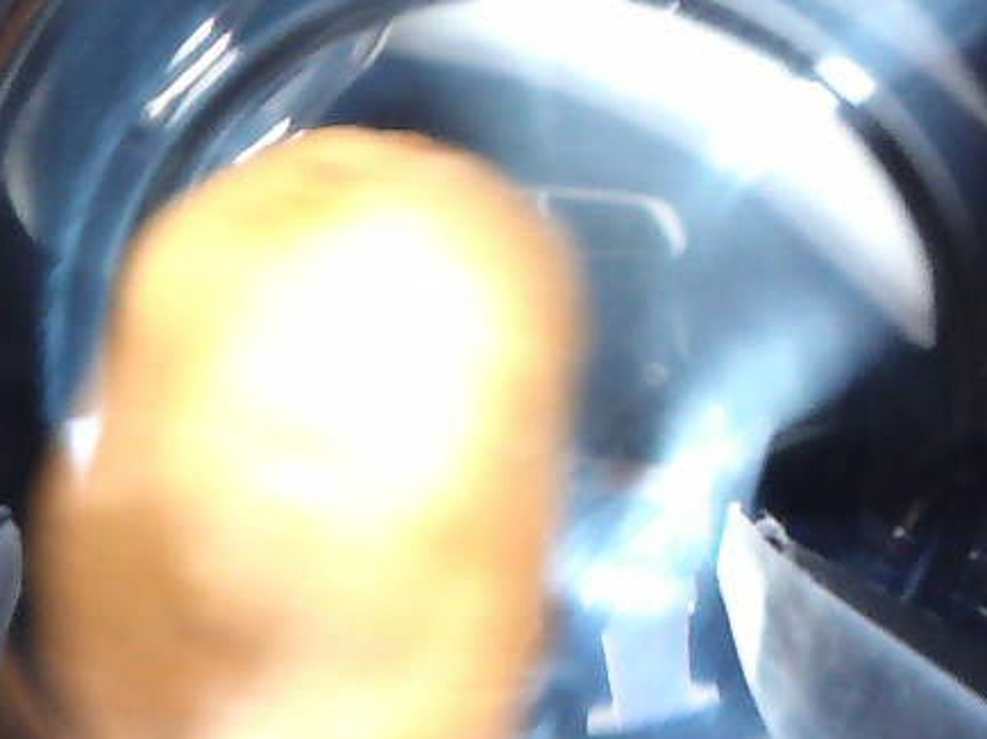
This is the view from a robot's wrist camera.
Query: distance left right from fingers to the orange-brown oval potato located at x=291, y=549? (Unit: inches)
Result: Should be 0.4 in to the left.
